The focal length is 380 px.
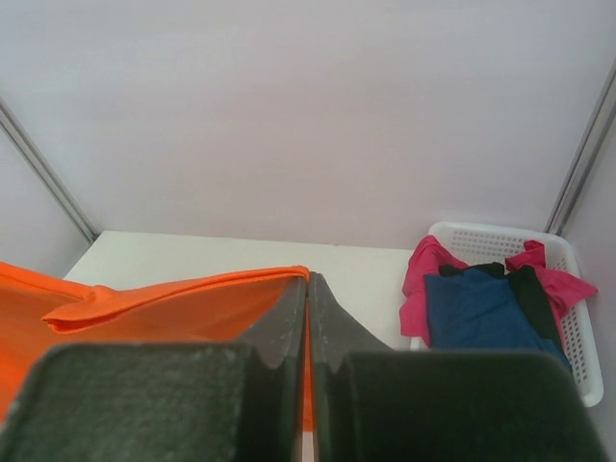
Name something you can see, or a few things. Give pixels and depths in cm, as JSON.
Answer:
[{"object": "navy shirt", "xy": [481, 308], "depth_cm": 68.9}, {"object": "pink shirt", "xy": [423, 279], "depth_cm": 69.1}]

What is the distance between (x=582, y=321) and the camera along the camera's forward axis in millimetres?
621

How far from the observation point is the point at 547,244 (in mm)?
767

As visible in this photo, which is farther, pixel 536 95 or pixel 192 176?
pixel 192 176

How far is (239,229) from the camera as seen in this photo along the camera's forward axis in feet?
3.244

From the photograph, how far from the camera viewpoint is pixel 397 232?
88.3cm

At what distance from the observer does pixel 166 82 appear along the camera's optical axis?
727 mm

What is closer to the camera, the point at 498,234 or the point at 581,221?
the point at 581,221

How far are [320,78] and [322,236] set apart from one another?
1.300ft

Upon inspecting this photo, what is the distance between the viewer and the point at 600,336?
1.995 ft

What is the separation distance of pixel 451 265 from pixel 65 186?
1001mm

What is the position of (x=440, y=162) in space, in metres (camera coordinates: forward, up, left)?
(0.732, 0.144, -0.256)

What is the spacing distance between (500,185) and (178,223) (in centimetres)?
78.9

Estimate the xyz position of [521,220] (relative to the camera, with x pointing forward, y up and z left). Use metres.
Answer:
(0.793, 0.032, -0.451)

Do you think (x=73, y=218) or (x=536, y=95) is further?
(x=73, y=218)

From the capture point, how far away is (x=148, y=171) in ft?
2.982

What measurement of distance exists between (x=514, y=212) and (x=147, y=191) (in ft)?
2.832

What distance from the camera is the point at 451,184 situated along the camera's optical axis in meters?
0.763
